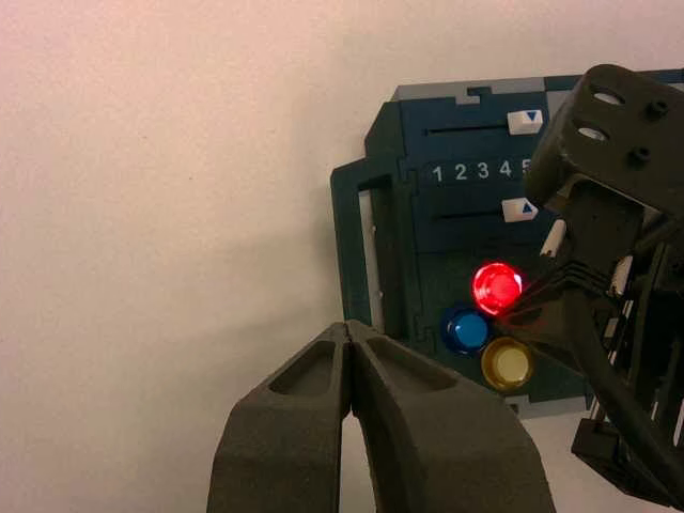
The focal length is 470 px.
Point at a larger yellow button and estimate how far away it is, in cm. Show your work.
Position in the image: (507, 363)
Endpoints: (507, 337), (507, 391)
Apparent size = 391 - 337 = 54 px
Physical size ≈ 3.3 cm
Depth = focal length * physical size / apparent size = 470 * 3.3 / 54 = 28.7 cm
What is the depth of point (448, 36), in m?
0.39
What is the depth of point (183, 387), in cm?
35.7
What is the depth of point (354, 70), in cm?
38.3
